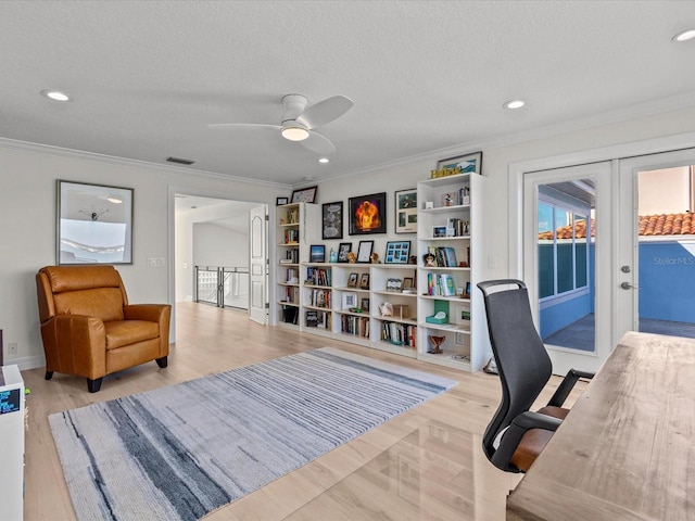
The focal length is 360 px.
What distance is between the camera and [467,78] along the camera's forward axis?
7.77 feet

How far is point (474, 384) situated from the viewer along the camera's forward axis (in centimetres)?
317

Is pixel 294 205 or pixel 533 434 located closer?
pixel 533 434

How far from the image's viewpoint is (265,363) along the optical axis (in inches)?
150

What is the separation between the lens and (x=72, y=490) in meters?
1.75

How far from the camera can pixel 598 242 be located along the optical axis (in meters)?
3.13

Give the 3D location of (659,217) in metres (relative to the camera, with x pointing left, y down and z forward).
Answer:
(-2.44, -0.34, 2.82)

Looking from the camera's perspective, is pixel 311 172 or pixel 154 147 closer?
pixel 154 147

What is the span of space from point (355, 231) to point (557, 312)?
2.62 m

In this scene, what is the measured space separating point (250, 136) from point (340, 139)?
88cm

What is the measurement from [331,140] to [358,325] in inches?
94.0

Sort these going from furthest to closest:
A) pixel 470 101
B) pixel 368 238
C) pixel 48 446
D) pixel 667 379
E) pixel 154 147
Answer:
pixel 368 238, pixel 154 147, pixel 470 101, pixel 48 446, pixel 667 379

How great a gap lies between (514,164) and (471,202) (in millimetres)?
540

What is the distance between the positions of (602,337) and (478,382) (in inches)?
44.5

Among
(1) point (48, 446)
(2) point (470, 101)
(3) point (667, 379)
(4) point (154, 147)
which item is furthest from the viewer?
(4) point (154, 147)

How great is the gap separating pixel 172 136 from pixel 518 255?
11.6ft

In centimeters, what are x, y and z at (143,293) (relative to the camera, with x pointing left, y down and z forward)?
(252, 41, 446)

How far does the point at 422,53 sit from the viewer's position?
2.07 metres

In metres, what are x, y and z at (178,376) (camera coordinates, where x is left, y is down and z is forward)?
(1.60, 1.09, 3.41)

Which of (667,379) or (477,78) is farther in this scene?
(477,78)

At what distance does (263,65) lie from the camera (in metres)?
2.17

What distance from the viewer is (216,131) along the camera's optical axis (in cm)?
337

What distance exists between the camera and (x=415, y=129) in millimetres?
3350
